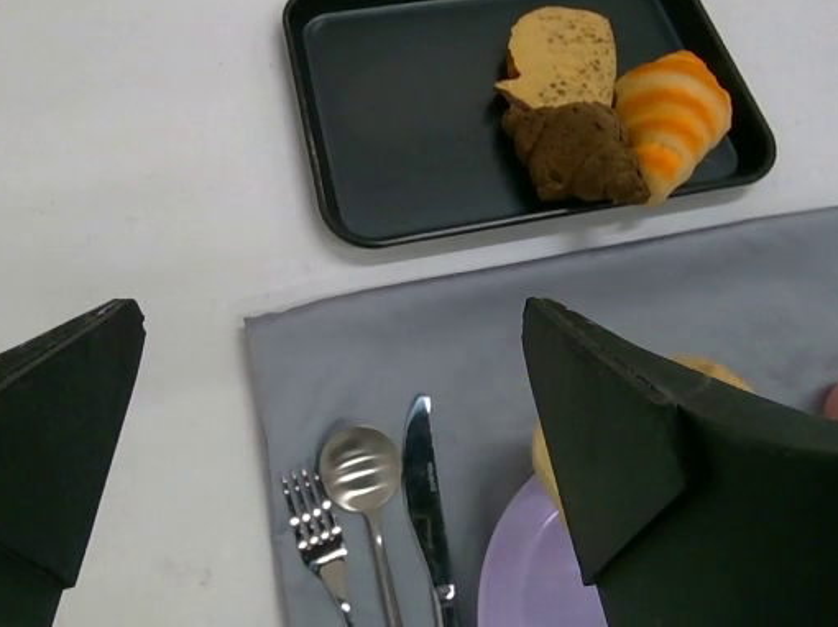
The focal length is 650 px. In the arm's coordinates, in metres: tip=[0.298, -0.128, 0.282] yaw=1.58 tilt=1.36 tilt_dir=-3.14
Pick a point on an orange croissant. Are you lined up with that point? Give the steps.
Orange croissant: at (671, 102)
Going straight down, the gripper lands at: (332, 467)
Gap right in the image ≈ 0.232 m
Gap up in the image ≈ 0.234 m
Image right, in the arm's axes = (cos(yaw), sin(yaw)) = (cos(1.58), sin(1.58)) = (-0.009, 1.000)
Image up, in the arm's axes = (-sin(yaw), cos(yaw)) = (-1.000, -0.009)
Move = gap right · image right + gap up · image up = 0.232 · (-0.009, 1.000) + 0.234 · (-1.000, -0.009) = (-0.236, 0.230) m
Goal = tip + move = (0.298, -0.128) + (-0.236, 0.230) = (0.062, 0.102) m
Distance to move = √((-0.236)² + 0.230²) = 0.330 m
Lined up (within 0.02 m)? 0.330 ≥ 0.02, so no
